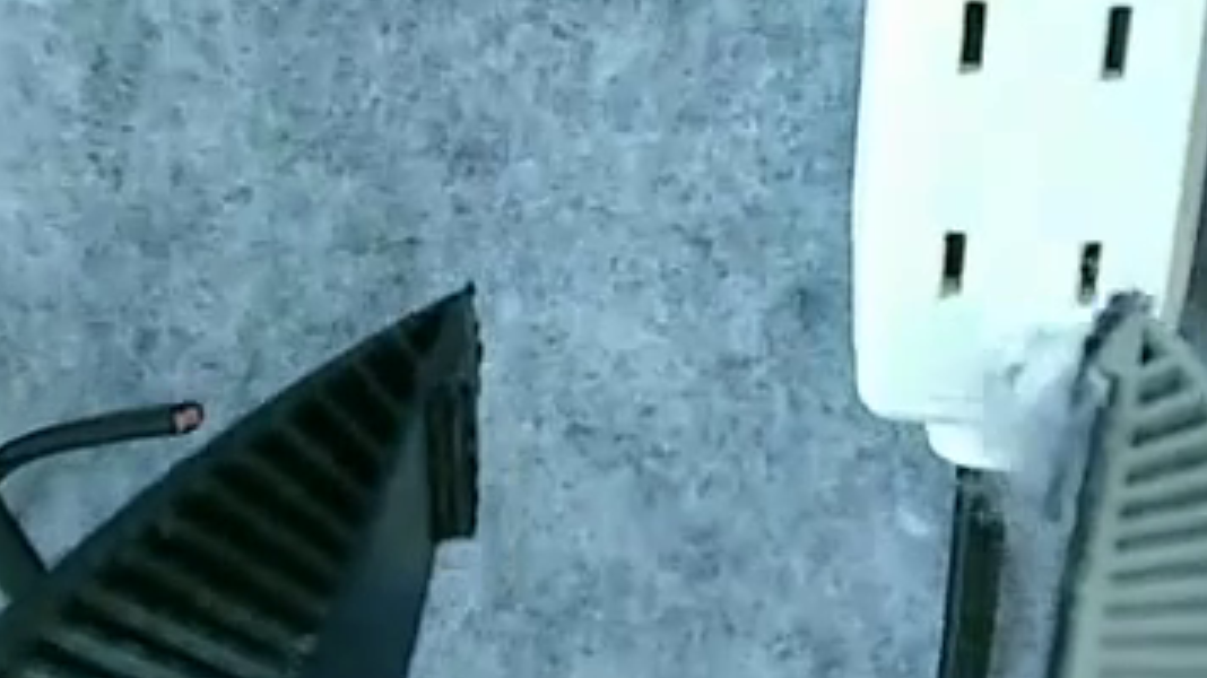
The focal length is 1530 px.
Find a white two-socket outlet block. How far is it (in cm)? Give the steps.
Pixel: (1042, 28)
Opposite edges: (854, 166), (1202, 192)
Span in pixels = √((1202 - 854)² + (192 - 166)²) = 349 px
Real span ≈ 3.0 cm
Distance = focal length × real span / span in pixels = 1530 × 3.0 / 349 = 13.2 cm
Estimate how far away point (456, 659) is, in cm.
18.7
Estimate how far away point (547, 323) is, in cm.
17.1
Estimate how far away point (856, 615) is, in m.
0.175
